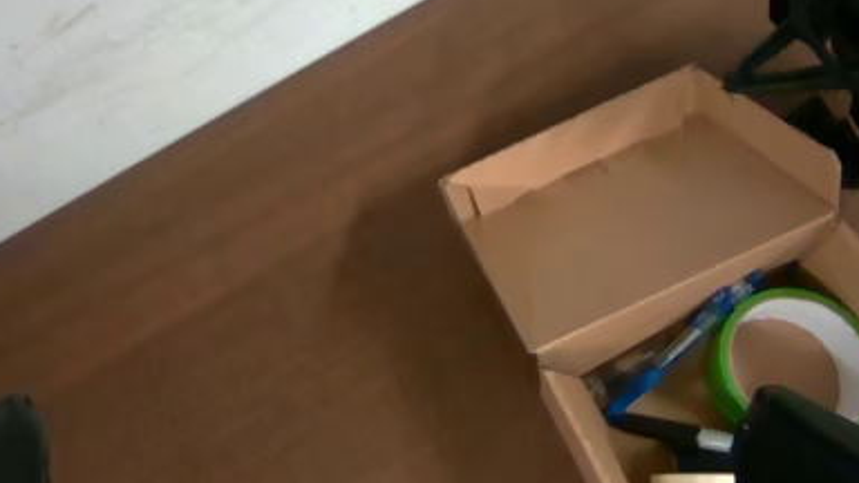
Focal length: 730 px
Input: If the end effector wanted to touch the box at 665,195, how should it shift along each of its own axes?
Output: 0.181 metres to the right, 0.158 metres down and 0.362 metres forward.
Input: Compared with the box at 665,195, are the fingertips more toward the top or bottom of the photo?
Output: Bottom.
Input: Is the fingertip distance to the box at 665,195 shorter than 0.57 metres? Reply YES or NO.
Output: YES.
